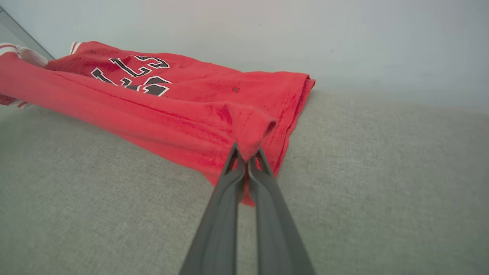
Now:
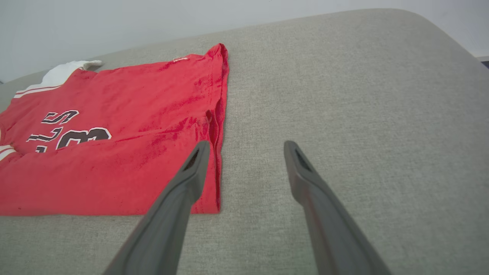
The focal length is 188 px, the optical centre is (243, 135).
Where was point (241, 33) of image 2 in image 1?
[308, 128]
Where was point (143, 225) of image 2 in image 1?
on the gripper
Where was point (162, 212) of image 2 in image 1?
on the gripper
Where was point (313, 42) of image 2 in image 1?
[443, 223]
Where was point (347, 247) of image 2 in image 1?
on the gripper
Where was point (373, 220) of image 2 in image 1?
out of view
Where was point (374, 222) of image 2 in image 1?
out of view
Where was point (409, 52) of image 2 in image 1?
out of view
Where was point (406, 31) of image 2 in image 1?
out of view
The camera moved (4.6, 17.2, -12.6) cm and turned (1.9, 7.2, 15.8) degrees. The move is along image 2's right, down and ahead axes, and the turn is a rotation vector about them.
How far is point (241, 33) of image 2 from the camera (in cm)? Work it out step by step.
Match in image 1: (308, 128)
Lens distortion: small
Without the rotation = (308, 128) rotated by (-1.9, -7.2, -15.8) degrees = (279, 121)
Disparity in y = 121 - 33 = 88 px
Pixels from centre = 121 - 135 = -14 px
Depth = (focal length · move down - pixels from centre · move ahead) / disparity = (188 · 17.2 - (-14) · (-12.6)) / 88 = (3233.6 - 176.4) / 88 = 3057.2 / 88 = 34.7 cm
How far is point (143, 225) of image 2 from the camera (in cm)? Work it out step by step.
Match in image 1: it moves with the camera, so can't triangulate
Depth ≈ 6.0 cm
